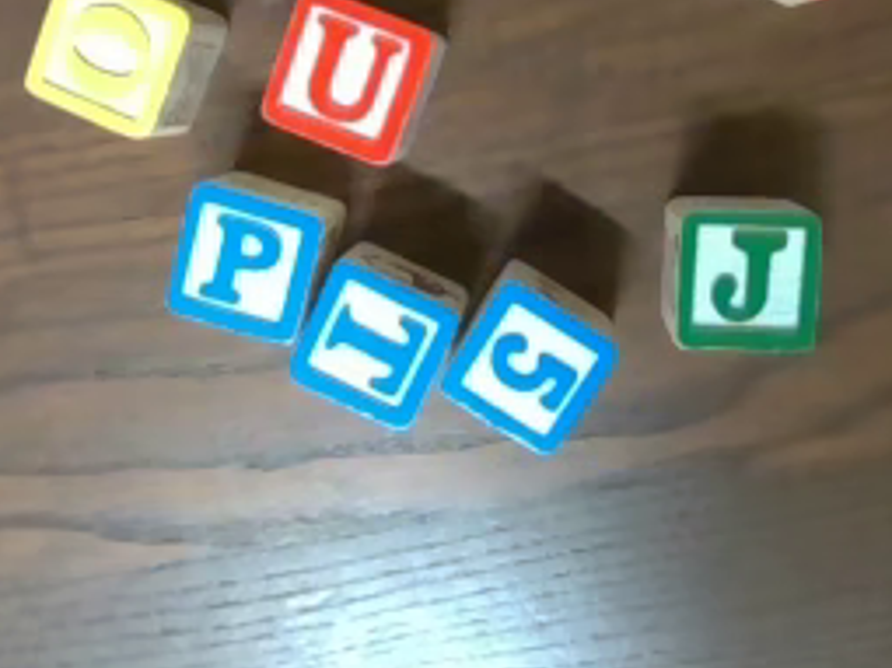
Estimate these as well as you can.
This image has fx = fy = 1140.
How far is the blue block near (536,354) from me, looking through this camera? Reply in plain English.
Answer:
24.9 cm from the camera.
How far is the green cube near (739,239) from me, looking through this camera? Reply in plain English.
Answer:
24.2 cm from the camera.
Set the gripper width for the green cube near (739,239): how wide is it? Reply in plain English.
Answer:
Just about 3.3 cm.
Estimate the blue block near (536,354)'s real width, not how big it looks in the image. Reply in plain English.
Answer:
The blue block near (536,354): about 3.1 cm.
